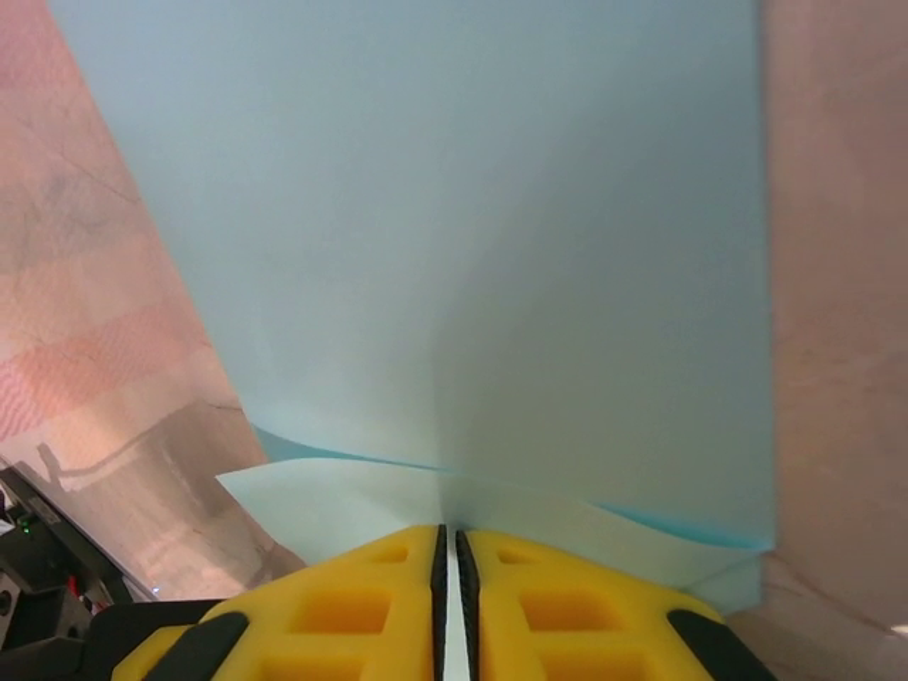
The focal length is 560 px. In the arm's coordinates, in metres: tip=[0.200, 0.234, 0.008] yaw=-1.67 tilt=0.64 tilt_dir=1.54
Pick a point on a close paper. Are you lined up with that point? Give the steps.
Close paper: pixel (468, 241)
Spot straight below the gripper: (460, 548)
Gap right in the picture ≈ 0.003 m
Gap up in the picture ≈ 0.054 m
Picture right, in the arm's axes = (cos(yaw), sin(yaw)) = (cos(-1.67), sin(-1.67)) = (-0.099, -0.995)
Picture up, in the arm's axes = (-sin(yaw), cos(yaw)) = (0.995, -0.099)
Move = gap right × picture right + gap up × picture up = 0.003 × (-0.099, -0.995) + 0.054 × (0.995, -0.099) = (0.053, -0.008) m
Goal = tip + move = (0.200, 0.234) + (0.053, -0.008) = (0.253, 0.226) m
Length of the move = √(0.053² + (-0.008)²) = 0.054 m
Lined up (within 0.02 m)? 0.054 ≥ 0.02, so no
